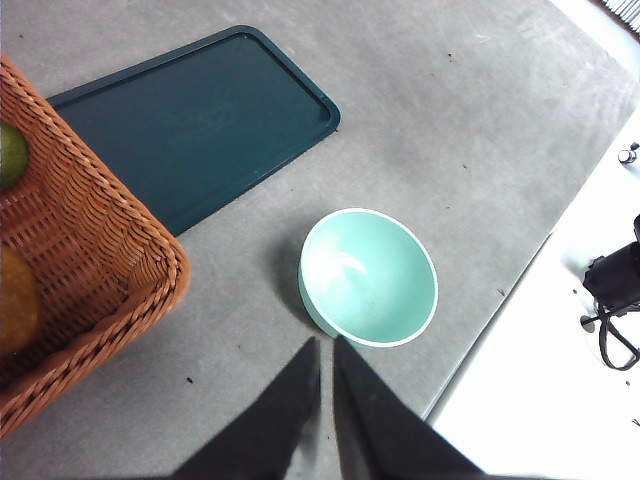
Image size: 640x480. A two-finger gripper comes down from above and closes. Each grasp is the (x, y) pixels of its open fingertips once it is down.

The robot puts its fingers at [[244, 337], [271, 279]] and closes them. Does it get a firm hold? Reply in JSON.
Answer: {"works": false, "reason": "misses"}

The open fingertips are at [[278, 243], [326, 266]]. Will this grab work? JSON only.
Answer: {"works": true}

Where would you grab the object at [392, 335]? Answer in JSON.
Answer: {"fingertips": [[368, 302], [438, 327]]}

